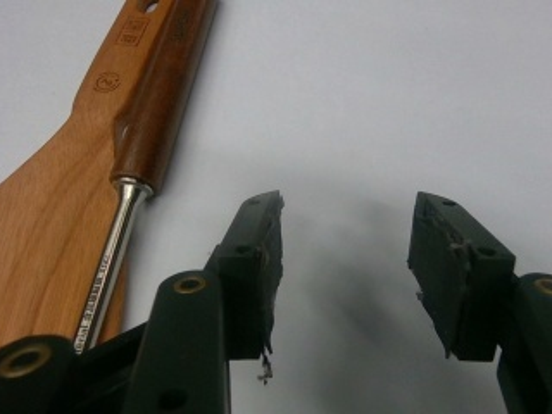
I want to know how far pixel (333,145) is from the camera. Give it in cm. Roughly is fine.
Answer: approximately 15 cm
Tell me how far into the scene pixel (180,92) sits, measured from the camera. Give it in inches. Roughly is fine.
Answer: approximately 6 in
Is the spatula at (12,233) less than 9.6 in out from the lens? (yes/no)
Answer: yes
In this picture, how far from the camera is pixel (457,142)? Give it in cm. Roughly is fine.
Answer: approximately 15 cm
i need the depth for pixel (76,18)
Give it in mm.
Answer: approximately 204 mm
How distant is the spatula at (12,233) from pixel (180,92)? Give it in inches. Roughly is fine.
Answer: approximately 3 in
